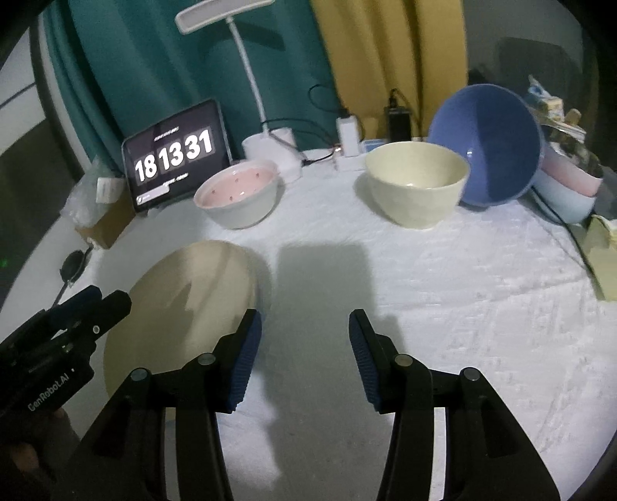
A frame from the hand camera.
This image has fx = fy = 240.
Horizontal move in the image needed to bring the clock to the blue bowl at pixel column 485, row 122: right.
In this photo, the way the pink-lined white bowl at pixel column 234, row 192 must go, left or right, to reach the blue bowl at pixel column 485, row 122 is right.
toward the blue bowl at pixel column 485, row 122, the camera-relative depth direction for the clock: closer
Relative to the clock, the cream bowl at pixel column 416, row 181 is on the right in the image.
